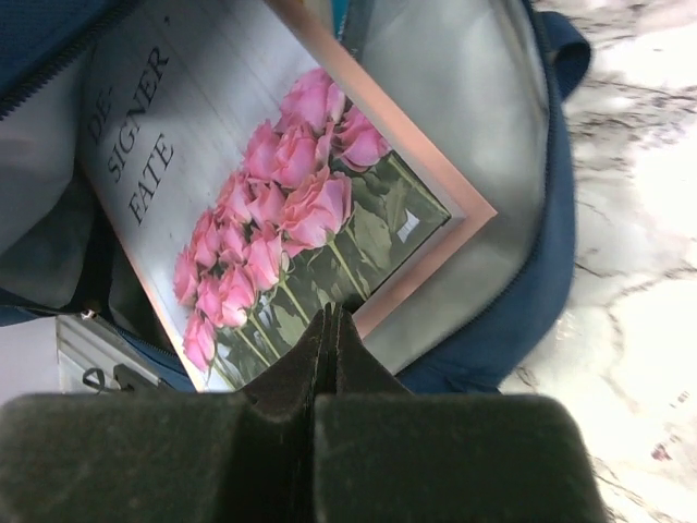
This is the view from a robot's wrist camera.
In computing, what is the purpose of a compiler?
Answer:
Translating source code into machine code or another lower-level form
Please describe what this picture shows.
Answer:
A book with pink roses on its cover rests inside an open blue bag with a grey lining on a marbled surface, with a dark gripper in the foreground.
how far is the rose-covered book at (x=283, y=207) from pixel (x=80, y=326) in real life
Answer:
56.4 cm.
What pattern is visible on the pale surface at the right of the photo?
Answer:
A marble-like pattern of grey veins
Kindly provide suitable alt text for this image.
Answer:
A book decorated with pink roses lies in an open blue bag.
